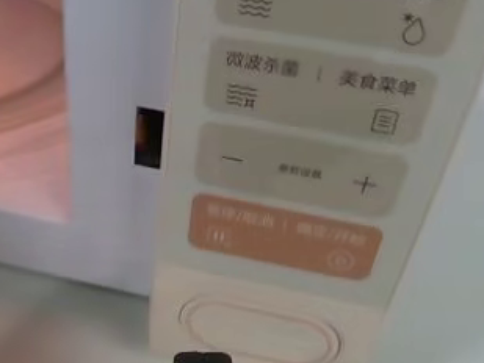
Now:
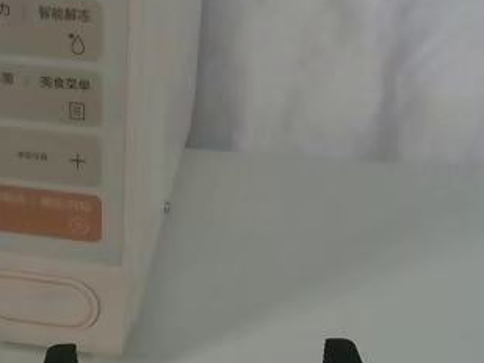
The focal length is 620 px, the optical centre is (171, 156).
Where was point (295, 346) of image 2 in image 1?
out of view
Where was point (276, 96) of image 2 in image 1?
hidden
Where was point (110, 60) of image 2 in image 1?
[458, 56]
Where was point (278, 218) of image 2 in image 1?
[475, 198]
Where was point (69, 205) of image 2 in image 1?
[335, 235]
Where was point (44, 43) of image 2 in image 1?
[362, 24]
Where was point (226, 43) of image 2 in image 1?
out of view
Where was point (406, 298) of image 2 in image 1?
out of view
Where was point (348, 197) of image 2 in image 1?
out of view
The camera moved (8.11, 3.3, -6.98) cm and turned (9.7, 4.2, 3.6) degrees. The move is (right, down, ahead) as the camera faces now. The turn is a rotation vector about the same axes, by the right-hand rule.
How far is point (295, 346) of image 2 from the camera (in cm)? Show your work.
Match in image 1: out of view, so can't triangulate
Depth ≈ 32.4 cm
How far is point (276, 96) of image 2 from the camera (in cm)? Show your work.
Match in image 1: hidden, so can't triangulate
Depth ≈ 59.2 cm
